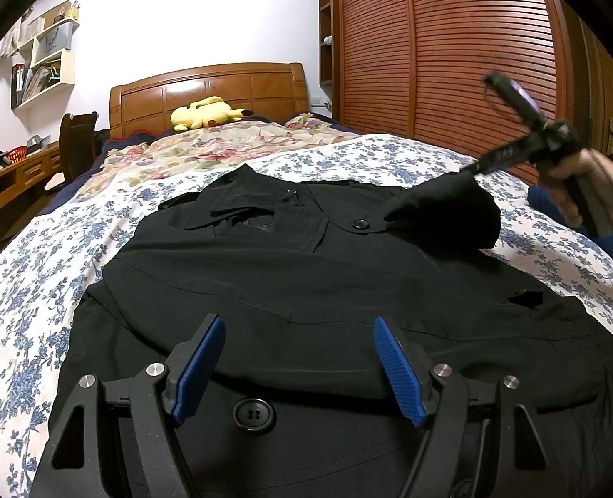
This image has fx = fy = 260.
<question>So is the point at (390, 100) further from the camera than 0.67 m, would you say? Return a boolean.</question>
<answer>True</answer>
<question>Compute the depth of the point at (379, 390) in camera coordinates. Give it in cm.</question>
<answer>12.1 cm.</answer>
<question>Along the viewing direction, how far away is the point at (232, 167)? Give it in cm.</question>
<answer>63.9 cm.</answer>
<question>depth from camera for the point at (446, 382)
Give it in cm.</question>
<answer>6.5 cm.</answer>
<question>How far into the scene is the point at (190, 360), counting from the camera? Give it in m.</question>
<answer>0.075 m.</answer>
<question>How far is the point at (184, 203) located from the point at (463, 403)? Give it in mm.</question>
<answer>440 mm.</answer>
